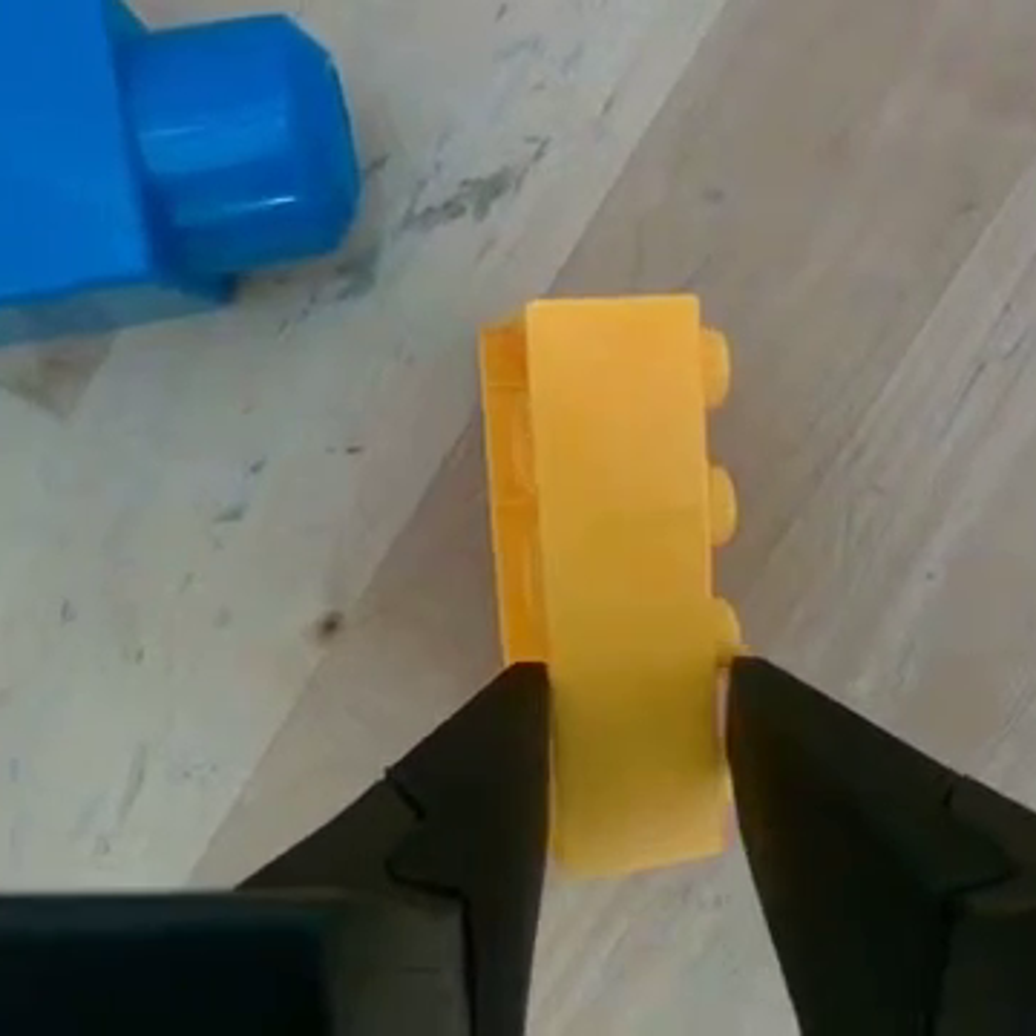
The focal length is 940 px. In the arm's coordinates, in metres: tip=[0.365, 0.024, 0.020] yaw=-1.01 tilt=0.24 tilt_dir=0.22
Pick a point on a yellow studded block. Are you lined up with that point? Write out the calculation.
Yellow studded block: pixel (608, 576)
Spot straight below the gripper: (631, 690)
Gap right in the picture ≈ -0.003 m
Gap up in the picture ≈ 0.015 m
Picture right, in the arm's axes = (cos(yaw), sin(yaw)) = (cos(-1.01), sin(-1.01)) = (0.532, -0.847)
Picture up, in the arm's axes = (-sin(yaw), cos(yaw)) = (0.847, 0.532)
Move = gap right × picture right + gap up × picture up = -0.003 × (0.532, -0.847) + 0.015 × (0.847, 0.532) = (0.011, 0.011) m
New position = tip + move = (0.365, 0.024) + (0.011, 0.011) = (0.376, 0.035) m
Distance to move = √(0.011² + 0.011²) = 0.016 m
Lined up (within 0.02 m)? 0.016 < 0.02, so yes
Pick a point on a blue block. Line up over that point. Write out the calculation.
Blue block: pixel (21, 174)
Spot straight below the gripper: (631, 690)
Gap right in the picture ≈ -0.064 m
Gap up in the picture ≈ 0.057 m
Picture right, in the arm's axes = (cos(yaw), sin(yaw)) = (cos(-1.01), sin(-1.01)) = (0.532, -0.847)
Picture up, in the arm's axes = (-sin(yaw), cos(yaw)) = (0.847, 0.532)
Move = gap right × picture right + gap up × picture up = -0.064 × (0.532, -0.847) + 0.057 × (0.847, 0.532) = (0.014, 0.085) m
New position = tip + move = (0.365, 0.024) + (0.014, 0.085) = (0.379, 0.109) m
Distance to move = √(0.014² + 0.085²) = 0.086 m
Lined up to begin with (within 0.02 m)? 0.086 ≥ 0.02, so no
